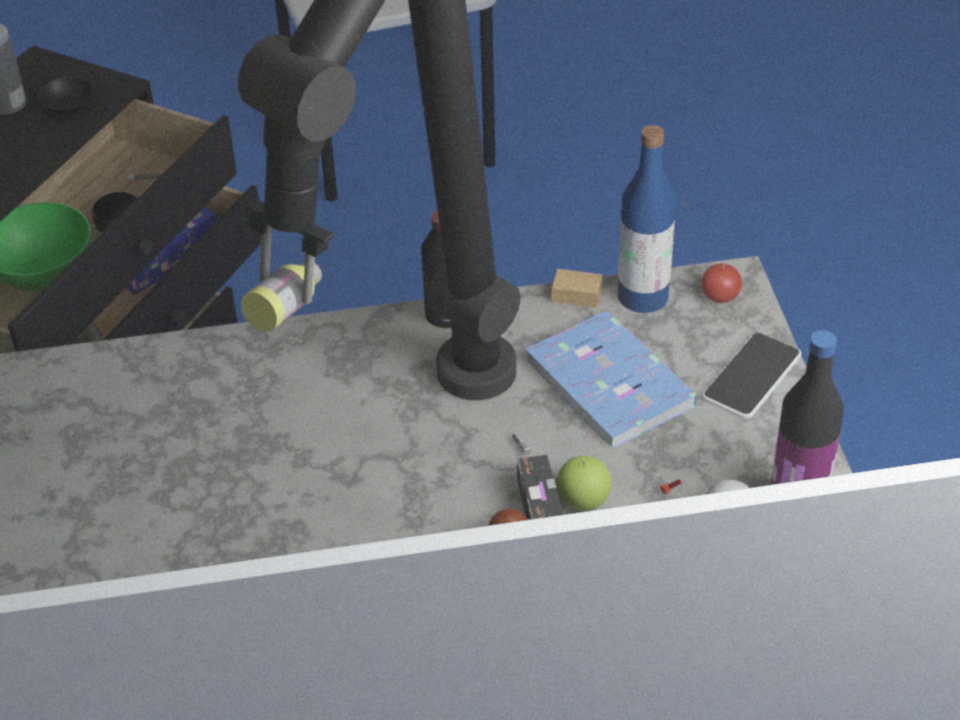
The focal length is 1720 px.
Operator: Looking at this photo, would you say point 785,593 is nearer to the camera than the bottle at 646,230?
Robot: Yes.
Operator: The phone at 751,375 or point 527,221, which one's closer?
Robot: The phone at 751,375 is nearer.
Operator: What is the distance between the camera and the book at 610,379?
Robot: Depth: 2.40 metres.
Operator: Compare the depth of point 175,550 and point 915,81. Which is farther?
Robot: Point 915,81, it's more distant.
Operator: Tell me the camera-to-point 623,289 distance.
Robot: Estimated at 2.52 metres.
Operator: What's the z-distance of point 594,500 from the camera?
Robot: Looks like 2.22 metres.
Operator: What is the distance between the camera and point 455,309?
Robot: Around 2.32 metres.
